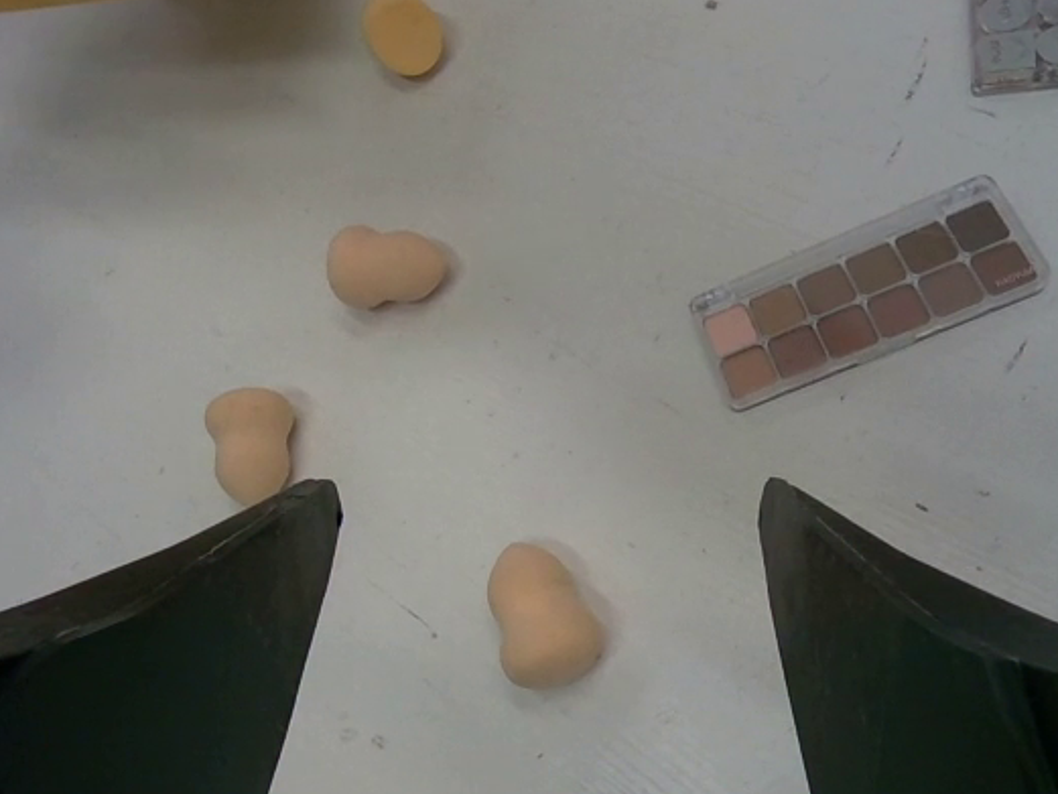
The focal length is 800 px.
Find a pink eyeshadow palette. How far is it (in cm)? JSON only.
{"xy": [953, 258], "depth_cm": 31.4}
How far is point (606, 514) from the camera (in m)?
0.33
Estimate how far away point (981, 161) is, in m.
0.33
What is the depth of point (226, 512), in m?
0.39
